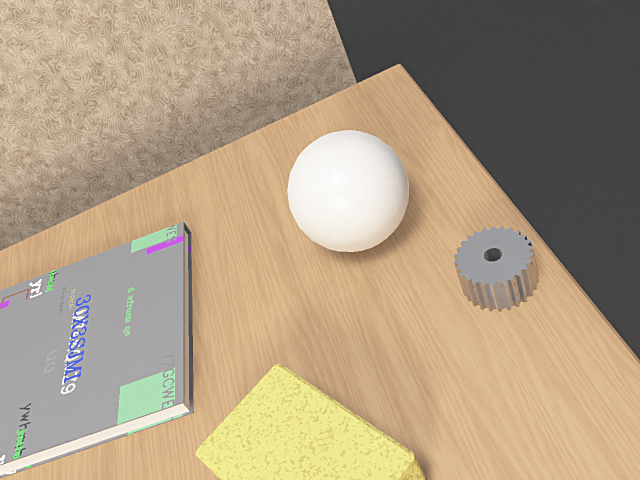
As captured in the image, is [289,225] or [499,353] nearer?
[499,353]

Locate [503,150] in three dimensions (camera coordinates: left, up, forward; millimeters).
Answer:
(-380, 185, 1483)

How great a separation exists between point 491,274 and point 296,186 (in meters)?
0.110

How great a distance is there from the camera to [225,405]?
0.365 metres

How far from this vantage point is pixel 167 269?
1.434ft

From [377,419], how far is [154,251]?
19.6cm

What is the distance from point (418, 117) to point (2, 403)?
309 mm

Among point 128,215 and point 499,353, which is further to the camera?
point 128,215

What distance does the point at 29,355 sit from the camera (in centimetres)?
42.6

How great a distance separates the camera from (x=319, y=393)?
1.032 feet

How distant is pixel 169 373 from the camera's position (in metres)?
0.377

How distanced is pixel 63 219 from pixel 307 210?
666mm

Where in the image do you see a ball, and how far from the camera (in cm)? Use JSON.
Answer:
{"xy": [348, 191], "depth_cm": 36.2}

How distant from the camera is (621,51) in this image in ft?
5.161

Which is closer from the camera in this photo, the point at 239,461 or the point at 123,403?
the point at 239,461

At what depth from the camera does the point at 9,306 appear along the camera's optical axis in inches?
18.35

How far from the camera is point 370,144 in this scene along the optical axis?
0.374m

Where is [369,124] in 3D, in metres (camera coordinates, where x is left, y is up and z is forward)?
(-0.034, 0.079, 0.489)
